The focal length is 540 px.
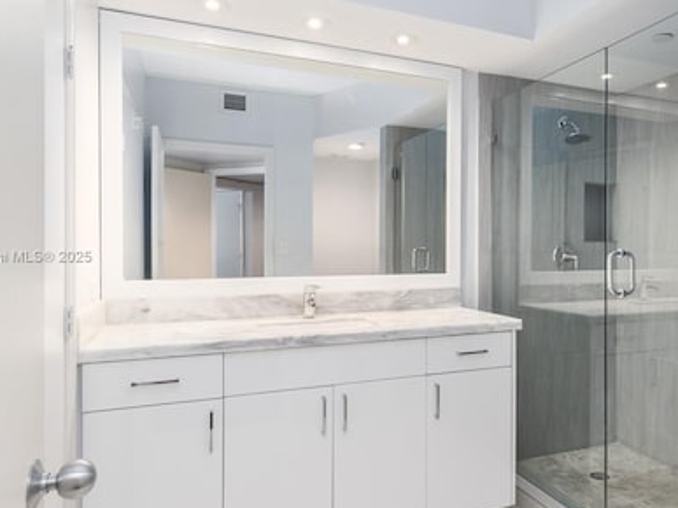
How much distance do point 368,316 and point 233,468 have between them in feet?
3.15

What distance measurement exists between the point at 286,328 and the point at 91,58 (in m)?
1.29

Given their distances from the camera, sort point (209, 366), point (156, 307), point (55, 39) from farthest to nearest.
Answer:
point (156, 307)
point (209, 366)
point (55, 39)

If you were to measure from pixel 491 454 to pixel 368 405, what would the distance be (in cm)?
64

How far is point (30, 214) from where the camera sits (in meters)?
0.77

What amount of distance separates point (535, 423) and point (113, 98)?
2536 mm

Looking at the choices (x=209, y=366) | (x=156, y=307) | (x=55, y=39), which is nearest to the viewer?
(x=55, y=39)

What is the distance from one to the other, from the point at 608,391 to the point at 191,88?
2.46 m

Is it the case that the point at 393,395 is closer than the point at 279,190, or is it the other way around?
the point at 393,395

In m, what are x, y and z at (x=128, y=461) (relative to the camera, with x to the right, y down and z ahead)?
(-0.67, 0.68, 1.89)

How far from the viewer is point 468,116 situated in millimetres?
2913

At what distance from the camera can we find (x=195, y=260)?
2552 millimetres

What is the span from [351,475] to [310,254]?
1066mm

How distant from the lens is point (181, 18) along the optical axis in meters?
2.42

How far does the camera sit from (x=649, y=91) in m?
2.20

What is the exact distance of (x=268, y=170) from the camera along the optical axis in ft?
8.85

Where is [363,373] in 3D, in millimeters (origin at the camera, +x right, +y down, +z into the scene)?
(106, 475, 2134)

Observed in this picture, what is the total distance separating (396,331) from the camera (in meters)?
2.16

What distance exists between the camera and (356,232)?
277cm

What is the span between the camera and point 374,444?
7.00 feet

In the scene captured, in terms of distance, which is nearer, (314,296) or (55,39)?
(55,39)

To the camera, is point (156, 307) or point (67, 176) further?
point (156, 307)

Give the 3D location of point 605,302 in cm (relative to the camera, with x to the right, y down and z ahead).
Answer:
(129, 24, 244)
